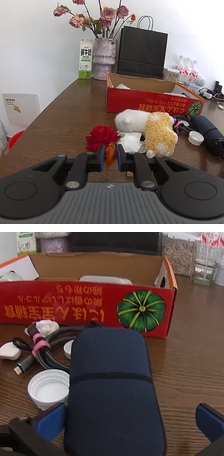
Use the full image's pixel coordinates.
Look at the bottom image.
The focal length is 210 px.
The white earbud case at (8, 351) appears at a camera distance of 23.1 centimetres.
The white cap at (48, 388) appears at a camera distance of 18.0 centimetres.
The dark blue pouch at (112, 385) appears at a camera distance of 15.5 centimetres.
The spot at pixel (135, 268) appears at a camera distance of 45.2 centimetres.
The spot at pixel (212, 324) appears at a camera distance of 32.7 centimetres.
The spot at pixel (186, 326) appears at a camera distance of 31.3 centimetres.
